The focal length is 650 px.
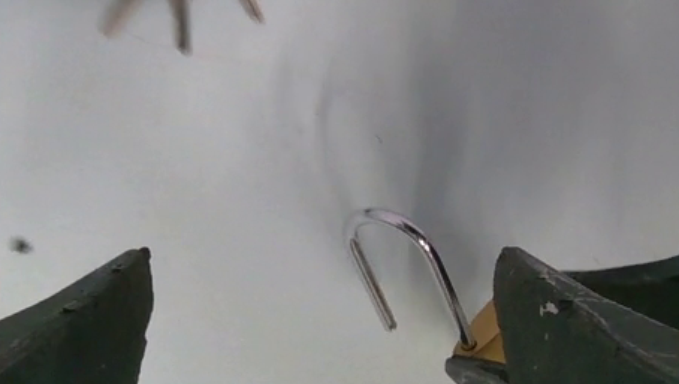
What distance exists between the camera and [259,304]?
0.32m

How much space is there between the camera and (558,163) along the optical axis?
0.40 metres

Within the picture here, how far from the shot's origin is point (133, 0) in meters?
0.32

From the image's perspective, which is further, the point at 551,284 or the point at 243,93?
the point at 243,93

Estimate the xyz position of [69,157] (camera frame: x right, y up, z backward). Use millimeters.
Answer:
(-124, 16, -292)

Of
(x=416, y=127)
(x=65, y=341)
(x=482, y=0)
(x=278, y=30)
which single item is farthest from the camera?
(x=482, y=0)

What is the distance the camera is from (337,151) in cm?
34.5

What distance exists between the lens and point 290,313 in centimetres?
32.0

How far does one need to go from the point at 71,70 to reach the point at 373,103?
15.7 cm

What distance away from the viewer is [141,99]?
0.31m

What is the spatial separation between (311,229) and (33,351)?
0.803ft

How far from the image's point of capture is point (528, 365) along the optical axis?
125mm

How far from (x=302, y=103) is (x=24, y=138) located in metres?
0.14

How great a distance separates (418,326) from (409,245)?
4.3 cm

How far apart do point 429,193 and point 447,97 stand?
5.9 centimetres

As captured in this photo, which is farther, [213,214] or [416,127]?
[416,127]

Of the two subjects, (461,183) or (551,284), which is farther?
(461,183)

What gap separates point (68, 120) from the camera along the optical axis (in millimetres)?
294

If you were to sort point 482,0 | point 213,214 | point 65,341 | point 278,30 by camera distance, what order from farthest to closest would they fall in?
point 482,0
point 278,30
point 213,214
point 65,341

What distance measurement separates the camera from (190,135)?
0.32 meters

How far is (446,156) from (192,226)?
0.15 meters

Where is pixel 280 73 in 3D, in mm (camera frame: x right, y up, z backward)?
(-31, 62, -339)

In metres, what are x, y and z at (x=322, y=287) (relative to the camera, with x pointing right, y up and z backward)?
(-0.009, -0.049, -0.329)
